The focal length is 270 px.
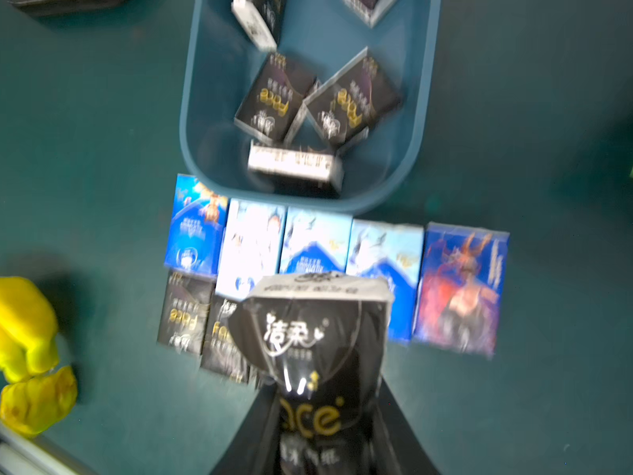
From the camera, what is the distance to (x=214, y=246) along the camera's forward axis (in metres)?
0.224

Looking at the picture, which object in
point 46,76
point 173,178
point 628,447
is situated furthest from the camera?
point 46,76

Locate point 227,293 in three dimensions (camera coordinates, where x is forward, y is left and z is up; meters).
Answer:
(0.221, 0.074, -0.043)

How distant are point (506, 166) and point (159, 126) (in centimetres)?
32.4

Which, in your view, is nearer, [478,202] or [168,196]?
[478,202]

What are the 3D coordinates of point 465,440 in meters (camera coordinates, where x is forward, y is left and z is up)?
(0.201, -0.111, -0.141)

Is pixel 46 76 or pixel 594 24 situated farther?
pixel 46 76

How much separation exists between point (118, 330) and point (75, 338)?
0.188 ft

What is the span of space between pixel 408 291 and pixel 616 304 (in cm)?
14.3

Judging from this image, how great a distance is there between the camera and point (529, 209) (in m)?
0.199

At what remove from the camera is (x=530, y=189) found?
0.200 metres

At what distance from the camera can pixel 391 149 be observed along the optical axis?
213 mm

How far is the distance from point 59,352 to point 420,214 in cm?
39.3

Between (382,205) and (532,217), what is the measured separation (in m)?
0.108

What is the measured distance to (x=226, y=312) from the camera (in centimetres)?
22.4

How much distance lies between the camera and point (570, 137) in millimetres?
197

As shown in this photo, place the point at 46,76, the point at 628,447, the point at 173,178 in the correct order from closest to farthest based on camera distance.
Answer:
the point at 628,447 → the point at 173,178 → the point at 46,76

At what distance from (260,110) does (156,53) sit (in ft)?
0.545

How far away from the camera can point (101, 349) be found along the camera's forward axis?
0.276m

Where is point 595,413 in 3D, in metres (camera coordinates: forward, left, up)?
(0.186, -0.192, -0.113)

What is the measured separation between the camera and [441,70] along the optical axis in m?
0.214

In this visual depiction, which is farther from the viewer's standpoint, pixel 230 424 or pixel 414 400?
pixel 230 424

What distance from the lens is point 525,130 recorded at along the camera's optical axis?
20.2 cm
